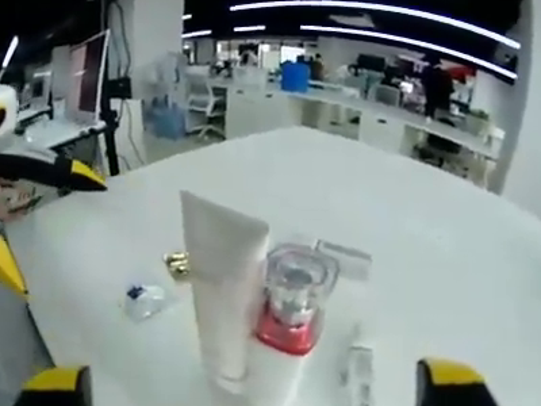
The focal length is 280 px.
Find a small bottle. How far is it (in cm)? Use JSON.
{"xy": [300, 274], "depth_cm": 14.3}
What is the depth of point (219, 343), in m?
0.194
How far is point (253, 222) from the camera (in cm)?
14.3
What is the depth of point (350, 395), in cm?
21.4
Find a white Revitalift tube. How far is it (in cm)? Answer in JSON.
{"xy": [225, 241], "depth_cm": 15.2}
